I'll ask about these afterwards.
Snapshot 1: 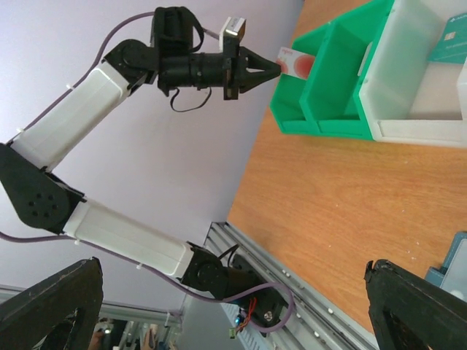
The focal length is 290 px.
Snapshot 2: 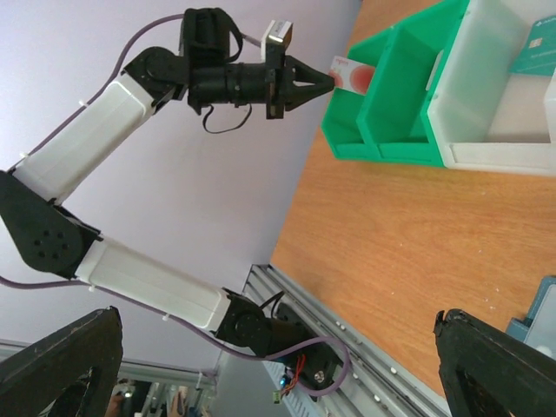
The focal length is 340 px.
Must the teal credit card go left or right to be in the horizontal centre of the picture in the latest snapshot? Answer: left
